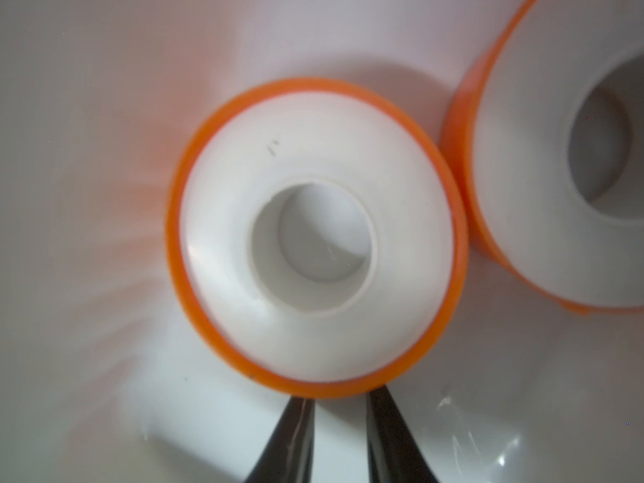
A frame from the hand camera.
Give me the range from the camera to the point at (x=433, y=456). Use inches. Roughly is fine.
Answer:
About 4 in
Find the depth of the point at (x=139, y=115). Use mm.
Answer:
About 92 mm
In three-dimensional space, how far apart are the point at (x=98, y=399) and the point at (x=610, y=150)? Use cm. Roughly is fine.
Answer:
About 20 cm
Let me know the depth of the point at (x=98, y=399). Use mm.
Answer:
About 119 mm
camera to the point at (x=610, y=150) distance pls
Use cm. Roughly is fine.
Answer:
About 7 cm
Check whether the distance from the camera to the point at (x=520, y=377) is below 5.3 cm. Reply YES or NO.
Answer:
NO
